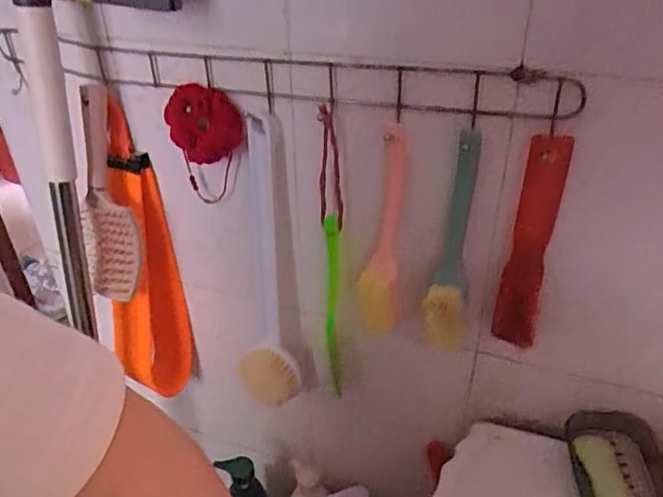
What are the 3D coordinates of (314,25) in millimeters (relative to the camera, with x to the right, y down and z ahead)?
(-19, -252, 658)

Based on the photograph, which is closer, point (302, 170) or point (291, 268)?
point (302, 170)

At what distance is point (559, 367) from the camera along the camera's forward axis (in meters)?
0.58

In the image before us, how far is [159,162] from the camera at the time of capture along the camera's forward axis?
61.7cm

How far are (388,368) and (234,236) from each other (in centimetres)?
22.7

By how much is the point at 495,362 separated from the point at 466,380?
0.04m

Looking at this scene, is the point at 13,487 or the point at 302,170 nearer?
the point at 13,487

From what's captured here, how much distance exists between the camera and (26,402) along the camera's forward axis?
21.0 cm

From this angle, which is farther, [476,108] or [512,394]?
[512,394]

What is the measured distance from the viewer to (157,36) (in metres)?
0.54

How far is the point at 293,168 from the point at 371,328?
196 mm

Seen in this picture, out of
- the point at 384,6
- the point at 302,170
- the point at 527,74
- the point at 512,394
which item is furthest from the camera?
the point at 512,394

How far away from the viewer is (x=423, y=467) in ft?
2.34

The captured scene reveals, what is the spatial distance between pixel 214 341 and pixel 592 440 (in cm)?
44.6

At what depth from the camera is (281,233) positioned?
615 mm

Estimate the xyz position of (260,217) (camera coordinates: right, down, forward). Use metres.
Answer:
(-0.075, -0.032, 0.613)

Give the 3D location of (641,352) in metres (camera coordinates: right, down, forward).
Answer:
(0.287, 0.096, 0.535)

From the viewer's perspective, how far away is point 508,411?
0.63 metres

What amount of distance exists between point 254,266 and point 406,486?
1.120 feet

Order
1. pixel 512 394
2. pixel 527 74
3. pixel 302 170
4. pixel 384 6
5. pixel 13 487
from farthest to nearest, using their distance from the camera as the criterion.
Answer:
pixel 512 394
pixel 302 170
pixel 384 6
pixel 527 74
pixel 13 487

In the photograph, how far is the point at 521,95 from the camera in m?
0.43

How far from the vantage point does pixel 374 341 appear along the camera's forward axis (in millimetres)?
640

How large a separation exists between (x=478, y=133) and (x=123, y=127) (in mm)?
371
